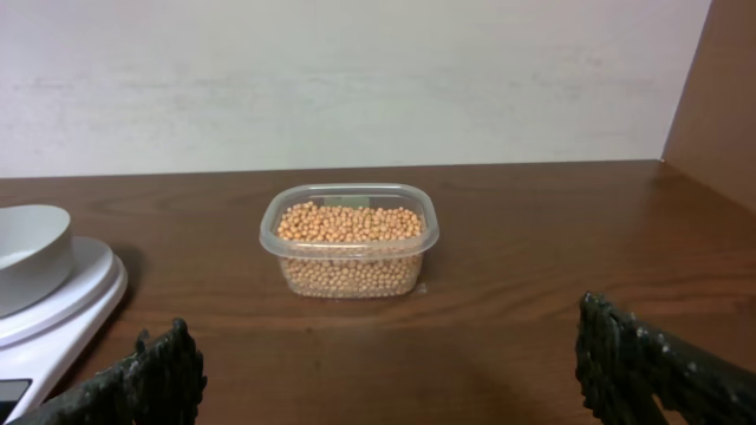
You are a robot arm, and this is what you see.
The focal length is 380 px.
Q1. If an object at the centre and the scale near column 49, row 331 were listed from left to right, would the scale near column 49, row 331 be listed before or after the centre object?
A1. Before.

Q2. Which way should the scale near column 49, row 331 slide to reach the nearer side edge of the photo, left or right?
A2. Left.

